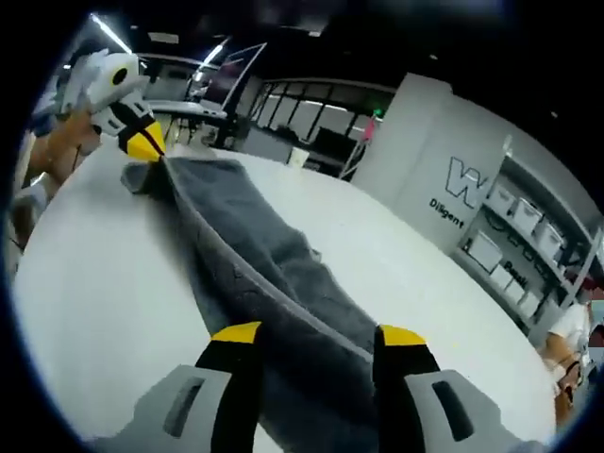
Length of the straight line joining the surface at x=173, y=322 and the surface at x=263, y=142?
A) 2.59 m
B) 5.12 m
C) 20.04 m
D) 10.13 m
A
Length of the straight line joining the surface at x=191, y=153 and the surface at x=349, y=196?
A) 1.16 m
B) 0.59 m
B
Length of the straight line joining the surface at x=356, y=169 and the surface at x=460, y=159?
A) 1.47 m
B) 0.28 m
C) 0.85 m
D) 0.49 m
A
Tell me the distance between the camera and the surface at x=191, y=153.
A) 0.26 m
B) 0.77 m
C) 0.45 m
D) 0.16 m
C
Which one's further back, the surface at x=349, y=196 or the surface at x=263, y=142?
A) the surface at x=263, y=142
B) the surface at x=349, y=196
A
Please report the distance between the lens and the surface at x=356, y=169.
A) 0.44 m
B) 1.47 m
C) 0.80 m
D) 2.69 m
D
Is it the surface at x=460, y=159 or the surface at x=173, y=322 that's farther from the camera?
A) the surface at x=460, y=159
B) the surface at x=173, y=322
A
